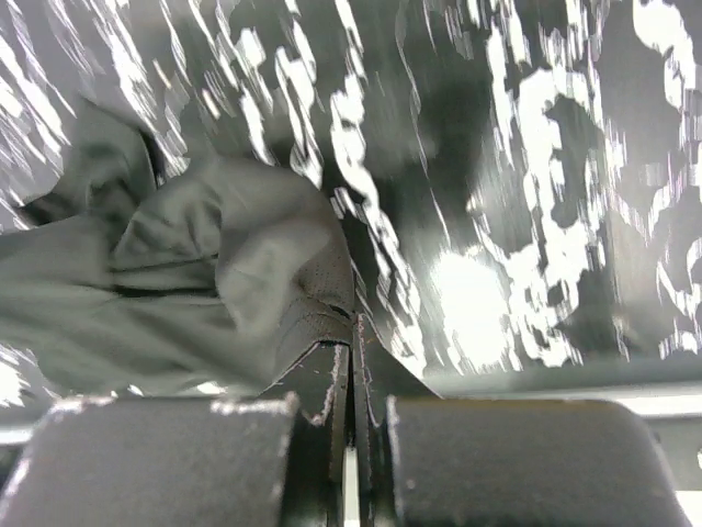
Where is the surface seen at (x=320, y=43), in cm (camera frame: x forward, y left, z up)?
(32.3, 2.6, 17.0)

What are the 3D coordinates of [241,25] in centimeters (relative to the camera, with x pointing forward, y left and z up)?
(33.2, 8.9, 18.9)

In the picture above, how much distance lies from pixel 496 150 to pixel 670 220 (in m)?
0.133

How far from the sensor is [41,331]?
38.7 centimetres

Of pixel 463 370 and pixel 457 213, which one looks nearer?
pixel 457 213

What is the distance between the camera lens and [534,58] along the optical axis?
11.67 inches

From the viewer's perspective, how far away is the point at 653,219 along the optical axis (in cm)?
30.7

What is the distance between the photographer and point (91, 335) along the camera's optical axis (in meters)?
0.392

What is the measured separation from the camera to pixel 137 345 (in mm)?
392

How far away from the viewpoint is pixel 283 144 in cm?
35.0

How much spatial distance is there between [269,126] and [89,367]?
0.924 feet

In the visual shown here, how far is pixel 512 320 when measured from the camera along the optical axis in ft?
1.144

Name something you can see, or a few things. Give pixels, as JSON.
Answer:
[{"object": "cloth", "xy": [219, 273]}]

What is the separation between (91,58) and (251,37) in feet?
0.489

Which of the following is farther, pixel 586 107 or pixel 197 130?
pixel 197 130

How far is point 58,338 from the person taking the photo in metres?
0.390

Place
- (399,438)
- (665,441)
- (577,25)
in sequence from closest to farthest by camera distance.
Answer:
(399,438) < (577,25) < (665,441)

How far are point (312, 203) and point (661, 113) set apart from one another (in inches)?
9.84
